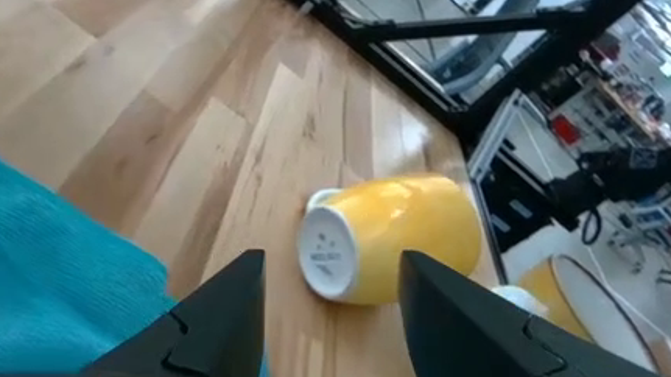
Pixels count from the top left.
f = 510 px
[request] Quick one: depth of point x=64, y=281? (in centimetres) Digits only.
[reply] 20.6
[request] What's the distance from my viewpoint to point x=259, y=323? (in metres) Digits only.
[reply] 0.091
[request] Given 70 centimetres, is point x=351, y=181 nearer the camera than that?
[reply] Yes.
